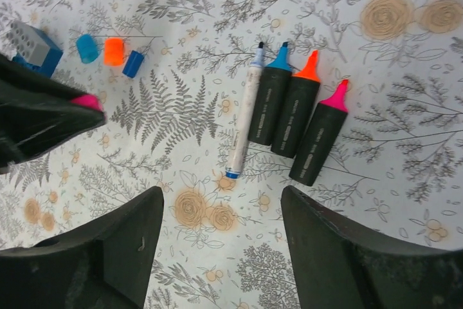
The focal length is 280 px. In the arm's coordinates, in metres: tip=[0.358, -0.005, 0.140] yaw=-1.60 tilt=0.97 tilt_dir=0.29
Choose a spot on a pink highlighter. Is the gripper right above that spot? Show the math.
Pink highlighter: pixel (331, 111)
Where the gripper would land: (281, 178)
Error right in the picture ≈ 0.048 m
Error up in the picture ≈ 0.060 m
Picture right, in the arm's axes = (cos(yaw), sin(yaw)) = (cos(-1.60), sin(-1.60)) = (-0.029, -1.000)
Picture up, in the arm's axes = (-sin(yaw), cos(yaw)) = (1.000, -0.029)
Move = error right × picture right + error up × picture up = 0.048 × (-0.029, -1.000) + 0.060 × (1.000, -0.029) = (0.059, -0.050) m
Goal = tip + move = (0.358, -0.005) + (0.059, -0.050) = (0.417, -0.055) m
Distance to move = √(0.059² + (-0.050)²) = 0.077 m
Lined up (within 0.02 m)? 0.077 ≥ 0.02, so no
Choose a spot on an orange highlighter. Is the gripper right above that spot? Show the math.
Orange highlighter: pixel (305, 85)
Where the gripper would land: (281, 178)
Error right in the picture ≈ 0.027 m
Error up in the picture ≈ 0.085 m
Picture right, in the arm's axes = (cos(yaw), sin(yaw)) = (cos(-1.60), sin(-1.60)) = (-0.029, -1.000)
Picture up, in the arm's axes = (-sin(yaw), cos(yaw)) = (1.000, -0.029)
Move = error right × picture right + error up × picture up = 0.027 × (-0.029, -1.000) + 0.085 × (1.000, -0.029) = (0.084, -0.029) m
Goal = tip + move = (0.358, -0.005) + (0.084, -0.029) = (0.442, -0.034) m
Distance to move = √(0.084² + (-0.029)²) = 0.089 m
Lined up (within 0.02 m)? 0.089 ≥ 0.02, so no
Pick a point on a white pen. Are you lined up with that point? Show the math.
White pen: pixel (235, 164)
Where the gripper would land: (281, 178)
Error right in the picture ≈ -0.043 m
Error up in the picture ≈ 0.015 m
Picture right, in the arm's axes = (cos(yaw), sin(yaw)) = (cos(-1.60), sin(-1.60)) = (-0.029, -1.000)
Picture up, in the arm's axes = (-sin(yaw), cos(yaw)) = (1.000, -0.029)
Move = error right × picture right + error up × picture up = -0.043 × (-0.029, -1.000) + 0.015 × (1.000, -0.029) = (0.016, 0.043) m
Goal = tip + move = (0.358, -0.005) + (0.016, 0.043) = (0.374, 0.038) m
Distance to move = √(0.016² + 0.043²) = 0.046 m
Lined up (within 0.02 m)? 0.046 ≥ 0.02, so no
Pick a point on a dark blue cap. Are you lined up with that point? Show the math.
Dark blue cap: pixel (136, 59)
Where the gripper would land: (281, 178)
Error right in the picture ≈ -0.171 m
Error up in the picture ≈ 0.142 m
Picture right, in the arm's axes = (cos(yaw), sin(yaw)) = (cos(-1.60), sin(-1.60)) = (-0.029, -1.000)
Picture up, in the arm's axes = (-sin(yaw), cos(yaw)) = (1.000, -0.029)
Move = error right × picture right + error up × picture up = -0.171 × (-0.029, -1.000) + 0.142 × (1.000, -0.029) = (0.147, 0.167) m
Goal = tip + move = (0.358, -0.005) + (0.147, 0.167) = (0.505, 0.162) m
Distance to move = √(0.147² + 0.167²) = 0.222 m
Lined up (within 0.02 m)? 0.222 ≥ 0.02, so no
